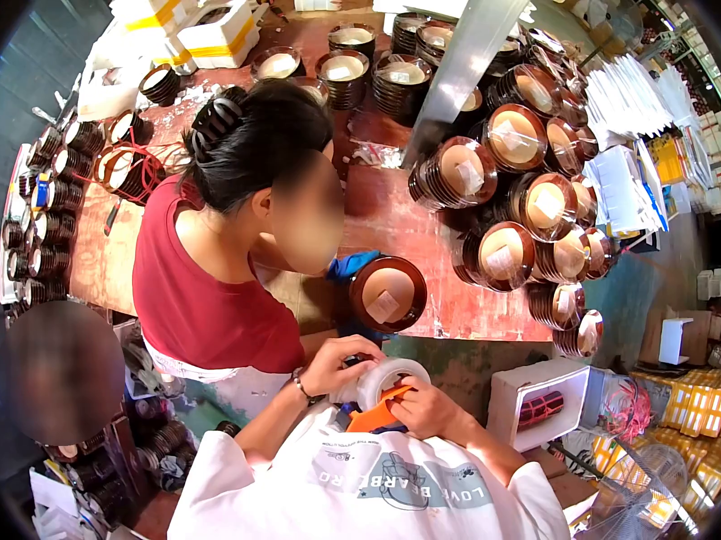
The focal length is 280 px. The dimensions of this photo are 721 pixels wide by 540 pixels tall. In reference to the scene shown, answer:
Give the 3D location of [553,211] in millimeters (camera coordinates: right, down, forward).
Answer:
(468, -146, 545)

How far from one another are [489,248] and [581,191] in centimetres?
38.8

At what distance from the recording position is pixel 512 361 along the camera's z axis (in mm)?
1565

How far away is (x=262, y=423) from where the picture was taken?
397 millimetres

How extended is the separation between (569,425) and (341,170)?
6.478 feet

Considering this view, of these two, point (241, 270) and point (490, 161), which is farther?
point (490, 161)

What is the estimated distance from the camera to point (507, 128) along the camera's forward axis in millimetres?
537

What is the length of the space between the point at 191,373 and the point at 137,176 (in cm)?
61.9

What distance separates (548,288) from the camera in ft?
2.36

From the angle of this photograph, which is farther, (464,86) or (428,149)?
(428,149)

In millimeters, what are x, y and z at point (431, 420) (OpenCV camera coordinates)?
(112, 242, 385)

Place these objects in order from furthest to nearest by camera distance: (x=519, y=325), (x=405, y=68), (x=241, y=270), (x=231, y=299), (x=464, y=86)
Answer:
(x=519, y=325) > (x=405, y=68) > (x=464, y=86) > (x=241, y=270) > (x=231, y=299)

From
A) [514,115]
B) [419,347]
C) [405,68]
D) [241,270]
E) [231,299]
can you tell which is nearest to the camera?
[231,299]

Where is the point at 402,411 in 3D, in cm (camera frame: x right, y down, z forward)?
(6.6, 22.5, 39.7)

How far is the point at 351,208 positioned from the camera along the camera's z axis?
81.9 cm

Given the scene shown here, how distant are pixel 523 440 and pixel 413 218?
1.57 metres

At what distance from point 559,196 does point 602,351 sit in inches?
87.73

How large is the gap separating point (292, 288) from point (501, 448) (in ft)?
2.31

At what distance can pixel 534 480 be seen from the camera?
0.868ft

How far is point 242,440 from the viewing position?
39.0 cm

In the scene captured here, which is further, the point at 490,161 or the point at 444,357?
the point at 444,357

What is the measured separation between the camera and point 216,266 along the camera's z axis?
34.5cm

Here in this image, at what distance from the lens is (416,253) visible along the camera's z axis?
81.9 centimetres
